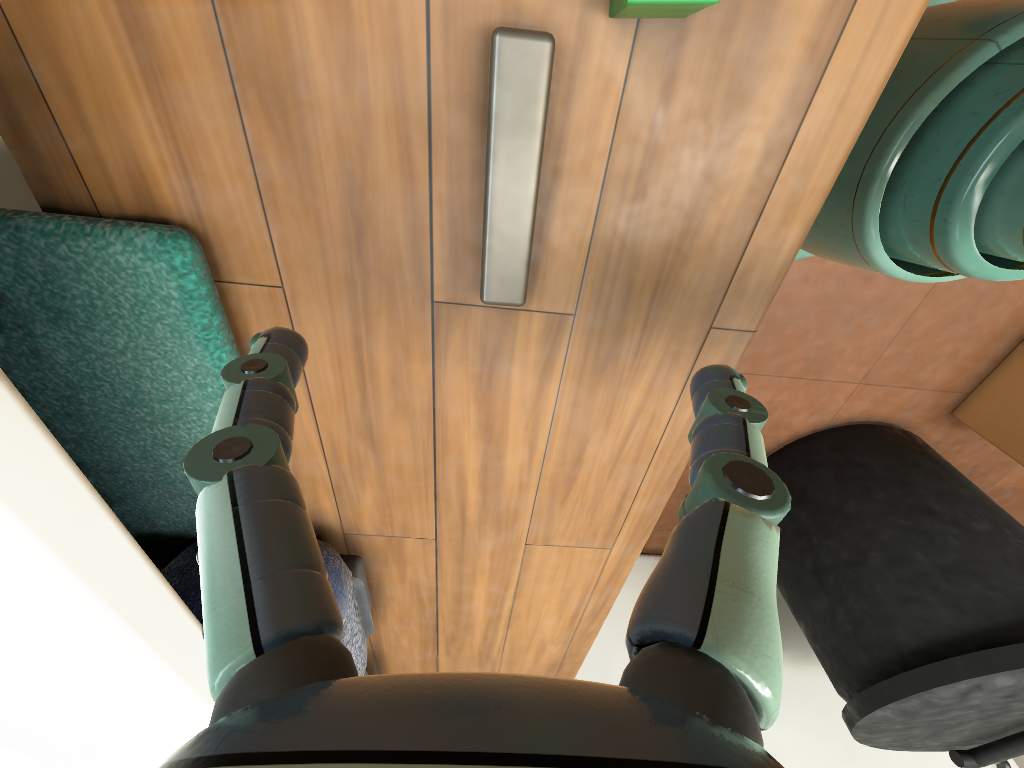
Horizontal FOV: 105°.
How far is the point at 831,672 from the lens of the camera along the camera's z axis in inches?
44.70

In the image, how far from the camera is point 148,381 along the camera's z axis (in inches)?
14.30

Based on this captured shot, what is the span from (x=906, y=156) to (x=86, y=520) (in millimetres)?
855

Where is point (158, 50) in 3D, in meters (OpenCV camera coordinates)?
(-0.227, -0.214, 0.254)

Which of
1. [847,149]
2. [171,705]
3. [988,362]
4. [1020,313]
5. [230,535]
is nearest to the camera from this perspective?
[230,535]

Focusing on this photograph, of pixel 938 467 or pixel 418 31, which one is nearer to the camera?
pixel 418 31

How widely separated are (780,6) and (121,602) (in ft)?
1.930

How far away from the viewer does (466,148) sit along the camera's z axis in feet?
0.938

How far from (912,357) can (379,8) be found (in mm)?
1644

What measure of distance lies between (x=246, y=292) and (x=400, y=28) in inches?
9.47

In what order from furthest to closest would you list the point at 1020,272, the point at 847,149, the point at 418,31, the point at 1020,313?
the point at 1020,313 > the point at 1020,272 > the point at 847,149 > the point at 418,31

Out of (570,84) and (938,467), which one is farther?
(938,467)

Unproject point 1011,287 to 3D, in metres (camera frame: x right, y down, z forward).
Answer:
(1.373, -0.265, 1.085)

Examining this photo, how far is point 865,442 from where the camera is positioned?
1.289 m

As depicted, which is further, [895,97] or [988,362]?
[988,362]

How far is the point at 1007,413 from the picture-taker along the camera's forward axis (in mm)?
1196

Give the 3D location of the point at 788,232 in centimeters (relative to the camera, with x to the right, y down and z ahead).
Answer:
(22.5, -12.3, 32.1)

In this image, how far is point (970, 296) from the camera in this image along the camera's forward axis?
110.0 cm

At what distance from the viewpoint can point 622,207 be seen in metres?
0.310

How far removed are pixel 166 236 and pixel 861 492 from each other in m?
1.640

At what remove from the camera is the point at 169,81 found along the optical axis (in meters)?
0.263

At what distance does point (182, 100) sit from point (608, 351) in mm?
376

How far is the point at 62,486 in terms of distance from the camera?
0.767ft
